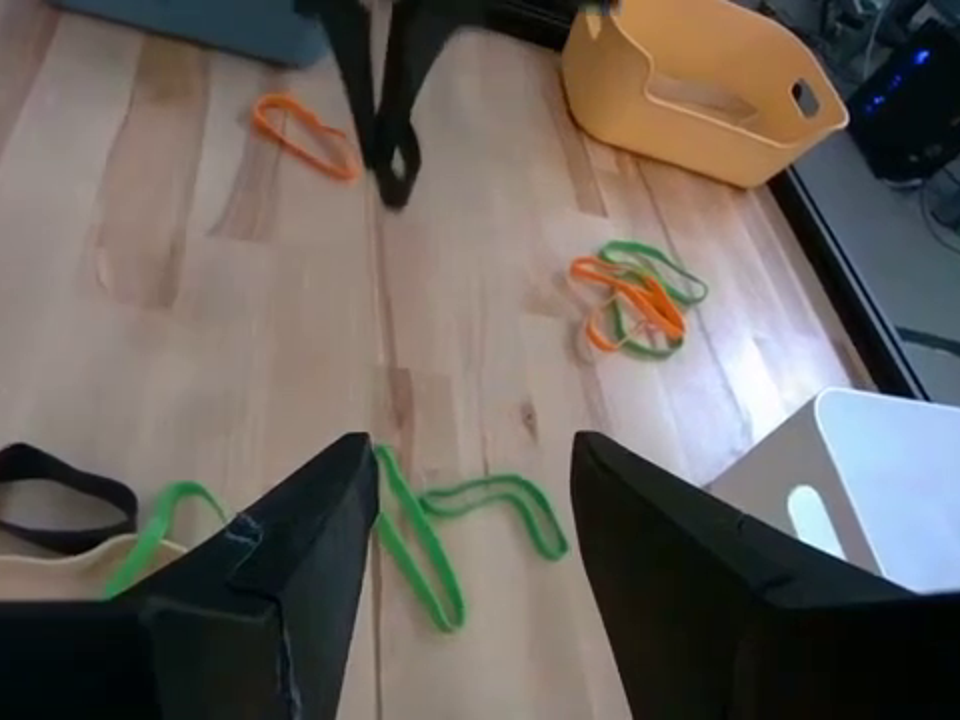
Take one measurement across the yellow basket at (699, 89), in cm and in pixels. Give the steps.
True size ≈ 21.1 cm
Opposite edges: (569, 40), (839, 128)
Apparent size = √((839 - 569)² + (128 - 40)²) = 284 px
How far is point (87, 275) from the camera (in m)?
0.285
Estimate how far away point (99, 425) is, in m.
0.251
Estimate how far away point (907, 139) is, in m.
2.710
